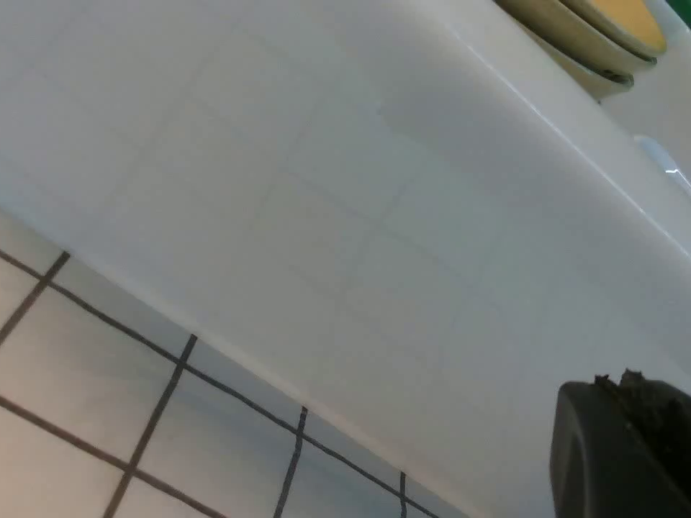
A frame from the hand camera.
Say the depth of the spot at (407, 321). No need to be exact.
That's 18 cm.
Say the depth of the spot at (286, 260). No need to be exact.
That's 18 cm.
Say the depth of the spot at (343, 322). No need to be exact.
That's 19 cm.
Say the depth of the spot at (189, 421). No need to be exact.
That's 21 cm.
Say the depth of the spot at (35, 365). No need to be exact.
That's 19 cm.
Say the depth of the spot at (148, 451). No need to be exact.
That's 20 cm.
